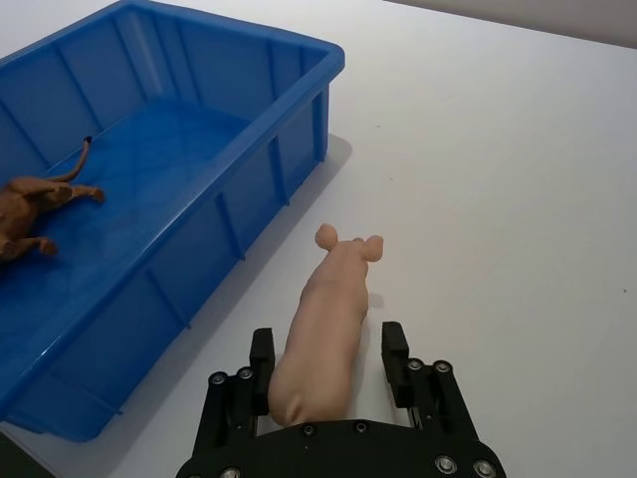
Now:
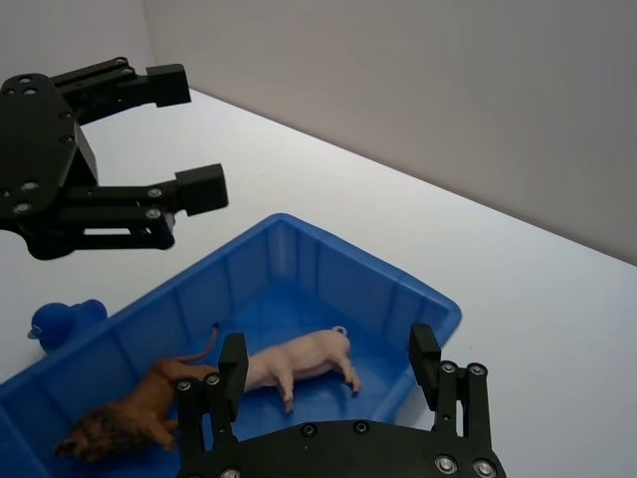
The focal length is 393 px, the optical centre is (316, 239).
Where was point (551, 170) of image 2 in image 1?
out of view
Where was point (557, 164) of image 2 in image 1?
out of view
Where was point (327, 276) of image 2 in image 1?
[202, 68]
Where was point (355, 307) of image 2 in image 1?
[241, 99]
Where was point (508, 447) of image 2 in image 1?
[417, 201]
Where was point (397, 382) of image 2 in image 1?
[262, 117]
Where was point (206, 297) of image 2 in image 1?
[49, 104]
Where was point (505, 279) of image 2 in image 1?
[417, 62]
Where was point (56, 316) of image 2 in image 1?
out of view
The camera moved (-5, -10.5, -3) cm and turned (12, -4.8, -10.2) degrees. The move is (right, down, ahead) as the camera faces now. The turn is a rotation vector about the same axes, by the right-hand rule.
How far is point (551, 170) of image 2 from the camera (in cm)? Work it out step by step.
Match in image 1: out of view, so can't triangulate
Depth by eye: about 43.5 cm
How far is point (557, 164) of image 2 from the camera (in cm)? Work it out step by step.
Match in image 1: out of view, so can't triangulate
Depth by eye: about 42.9 cm
